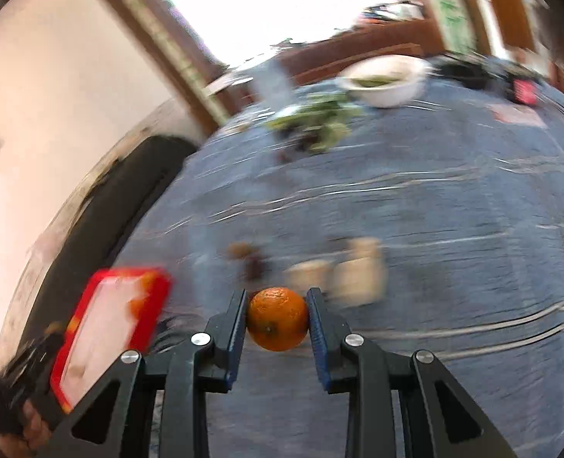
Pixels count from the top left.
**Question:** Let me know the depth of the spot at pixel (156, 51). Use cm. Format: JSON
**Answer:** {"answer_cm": 104.8}

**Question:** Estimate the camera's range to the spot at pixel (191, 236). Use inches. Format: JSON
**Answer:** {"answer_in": 12.7}

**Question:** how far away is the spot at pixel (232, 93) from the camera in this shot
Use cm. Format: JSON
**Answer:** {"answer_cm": 115.0}

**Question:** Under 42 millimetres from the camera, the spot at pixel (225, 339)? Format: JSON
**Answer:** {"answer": false}

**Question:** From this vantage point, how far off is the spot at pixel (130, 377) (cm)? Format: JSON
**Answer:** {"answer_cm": 5.2}

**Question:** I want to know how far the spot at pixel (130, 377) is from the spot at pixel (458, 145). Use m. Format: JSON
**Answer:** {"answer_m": 0.317}

